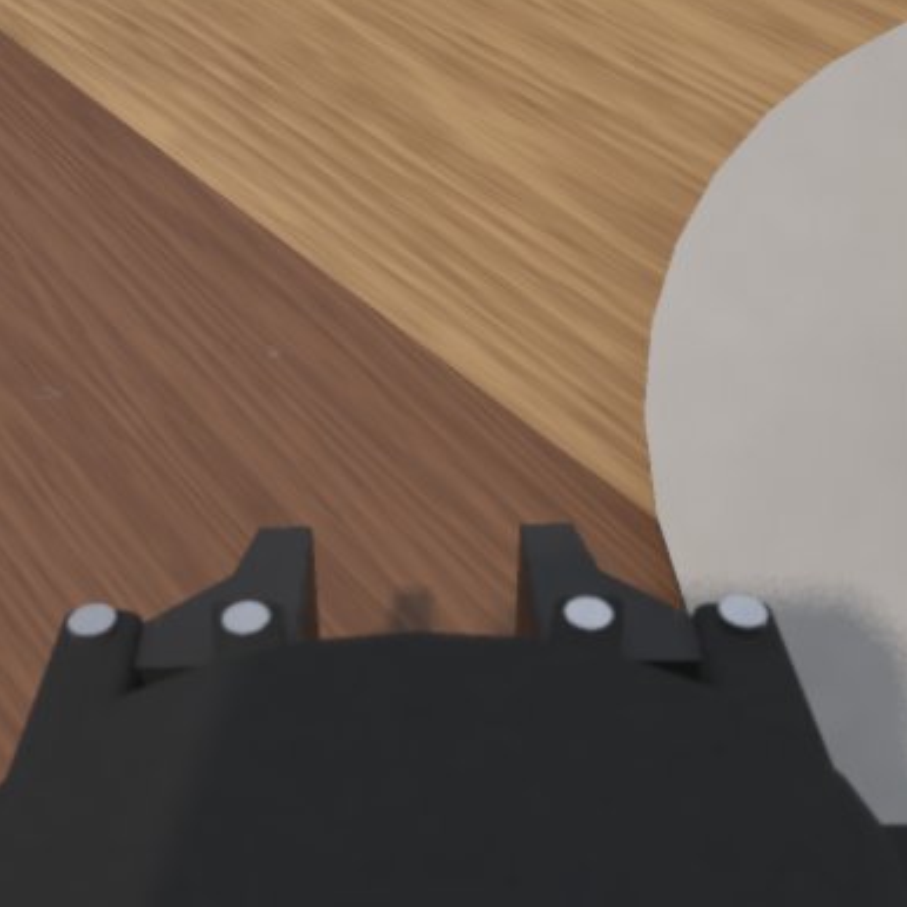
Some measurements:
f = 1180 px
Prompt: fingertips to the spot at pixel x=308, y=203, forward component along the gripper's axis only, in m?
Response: 0.139 m along the approach axis.

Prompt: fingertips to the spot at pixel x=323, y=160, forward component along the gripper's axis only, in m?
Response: 0.150 m along the approach axis.

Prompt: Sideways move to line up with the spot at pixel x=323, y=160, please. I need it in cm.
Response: For the spot at pixel x=323, y=160: 2.0 cm left.

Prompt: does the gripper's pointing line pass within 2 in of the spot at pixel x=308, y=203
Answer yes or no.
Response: Yes.

